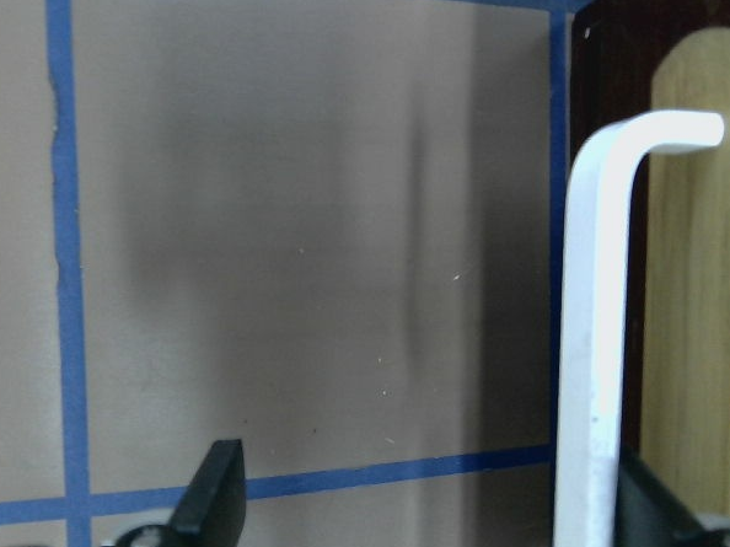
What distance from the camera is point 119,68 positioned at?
0.797 feet

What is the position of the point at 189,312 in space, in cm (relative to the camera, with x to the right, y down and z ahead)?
(-7.8, 1.8, 25.4)

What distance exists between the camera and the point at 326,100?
26.8cm

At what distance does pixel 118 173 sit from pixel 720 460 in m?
0.237

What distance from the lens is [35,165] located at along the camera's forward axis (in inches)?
9.26

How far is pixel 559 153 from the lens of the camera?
303mm

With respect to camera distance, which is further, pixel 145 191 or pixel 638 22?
pixel 145 191

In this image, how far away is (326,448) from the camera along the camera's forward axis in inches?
10.76

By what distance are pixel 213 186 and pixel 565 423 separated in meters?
0.181

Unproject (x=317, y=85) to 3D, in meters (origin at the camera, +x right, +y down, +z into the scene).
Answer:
(-0.022, -0.088, 0.267)

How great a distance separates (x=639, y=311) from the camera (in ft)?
0.583

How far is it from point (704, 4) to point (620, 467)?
149mm

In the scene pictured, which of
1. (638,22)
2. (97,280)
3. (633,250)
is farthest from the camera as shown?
(97,280)

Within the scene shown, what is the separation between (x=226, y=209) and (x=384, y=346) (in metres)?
0.099

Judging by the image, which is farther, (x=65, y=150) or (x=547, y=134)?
(x=547, y=134)

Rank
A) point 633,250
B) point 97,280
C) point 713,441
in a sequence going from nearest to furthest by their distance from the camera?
point 713,441 → point 633,250 → point 97,280

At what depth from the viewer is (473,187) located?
291mm

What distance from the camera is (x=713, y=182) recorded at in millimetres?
149

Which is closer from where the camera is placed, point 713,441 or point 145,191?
point 713,441

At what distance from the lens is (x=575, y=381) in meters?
0.137

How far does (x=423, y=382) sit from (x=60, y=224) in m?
0.181

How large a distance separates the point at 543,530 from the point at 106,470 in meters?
0.224

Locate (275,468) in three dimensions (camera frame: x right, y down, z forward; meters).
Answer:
(-0.042, 0.092, 0.267)
